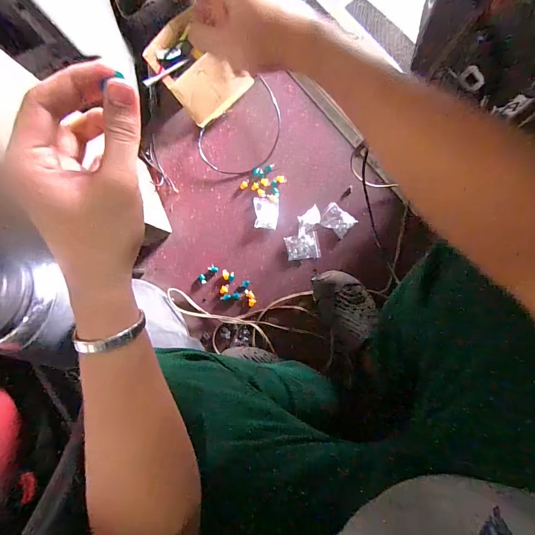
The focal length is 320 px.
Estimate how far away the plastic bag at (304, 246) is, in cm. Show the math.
Endpoints: (286, 251), (319, 244)
True span: about 7.8 cm
Span in pixels = sqrt((319 - 286)^2 + (251 - 244)^2) = 34 px
Distance = focal length * true span / span in pixels = 320 * 7.8 / 34 = 73.4 cm
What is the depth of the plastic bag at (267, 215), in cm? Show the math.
Endpoints: (265, 197), (265, 229)
True span: about 7.5 cm
Span in pixels = 229 - 197 = 32 px
Distance = focal length * true span / span in pixels = 320 * 7.5 / 32 = 75.0 cm
